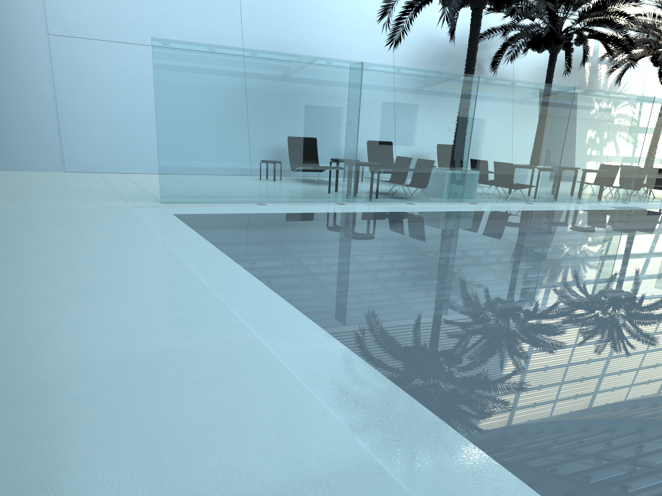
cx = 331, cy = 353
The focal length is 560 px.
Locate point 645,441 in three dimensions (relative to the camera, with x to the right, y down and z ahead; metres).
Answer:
(1.68, 0.47, 3.01)

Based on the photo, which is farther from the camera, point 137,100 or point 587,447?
point 137,100

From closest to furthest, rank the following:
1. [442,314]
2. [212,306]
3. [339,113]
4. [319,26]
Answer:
[212,306] < [442,314] < [339,113] < [319,26]

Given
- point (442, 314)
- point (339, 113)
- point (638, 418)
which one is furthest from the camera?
point (339, 113)

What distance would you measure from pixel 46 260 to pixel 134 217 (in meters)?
2.96

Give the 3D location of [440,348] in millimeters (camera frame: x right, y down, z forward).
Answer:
(807, -32, 4152)

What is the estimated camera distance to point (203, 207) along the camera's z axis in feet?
33.1

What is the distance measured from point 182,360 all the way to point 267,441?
1129mm

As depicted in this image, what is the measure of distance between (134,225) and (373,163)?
5652mm

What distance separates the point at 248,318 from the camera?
4.47m

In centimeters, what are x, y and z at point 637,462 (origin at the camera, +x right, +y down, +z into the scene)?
(152, 54, 281)

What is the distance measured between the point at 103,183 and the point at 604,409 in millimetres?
12275

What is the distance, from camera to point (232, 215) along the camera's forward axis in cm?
960

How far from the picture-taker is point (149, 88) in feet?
49.6

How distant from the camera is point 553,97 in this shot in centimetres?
1306

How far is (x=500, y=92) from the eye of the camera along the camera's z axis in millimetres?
12395

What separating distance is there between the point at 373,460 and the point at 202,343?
1.75 m

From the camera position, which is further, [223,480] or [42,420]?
[42,420]

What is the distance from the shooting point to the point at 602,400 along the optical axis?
3.47 m

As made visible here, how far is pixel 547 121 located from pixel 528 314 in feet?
33.3

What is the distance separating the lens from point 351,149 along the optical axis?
37.3 feet

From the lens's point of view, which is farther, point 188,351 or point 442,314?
point 442,314

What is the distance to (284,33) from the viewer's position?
16.5 meters
